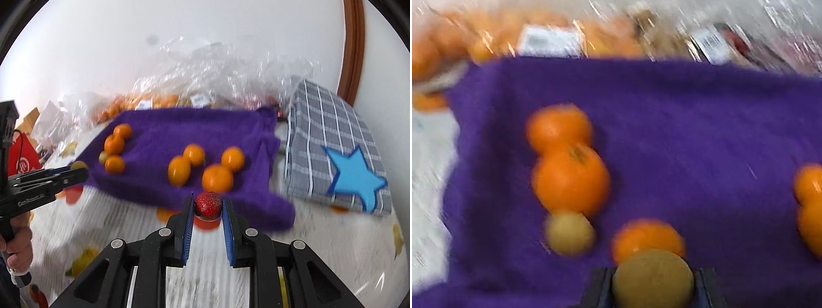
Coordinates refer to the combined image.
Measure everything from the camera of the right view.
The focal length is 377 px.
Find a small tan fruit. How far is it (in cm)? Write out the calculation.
Position in the image: (569, 234)
Edges: (545, 234), (595, 234)
Span in pixels = 595 - 545 = 50 px
Physical span ≈ 2.6 cm
Distance = focal length × physical span / span in pixels = 377 × 2.6 / 50 = 19.6 cm
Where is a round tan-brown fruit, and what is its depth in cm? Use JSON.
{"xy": [654, 292], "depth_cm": 10.9}
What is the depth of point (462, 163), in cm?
19.0
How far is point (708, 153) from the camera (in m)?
0.278
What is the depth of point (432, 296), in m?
0.131
